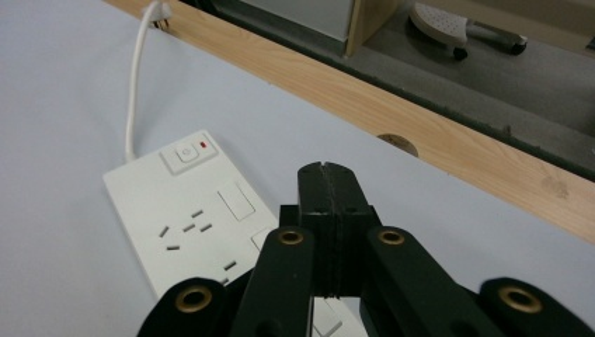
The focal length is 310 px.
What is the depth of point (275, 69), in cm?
38.2
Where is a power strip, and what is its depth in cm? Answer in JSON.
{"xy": [197, 218], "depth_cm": 20.3}
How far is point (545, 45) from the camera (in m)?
1.64
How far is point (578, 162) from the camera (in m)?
1.14
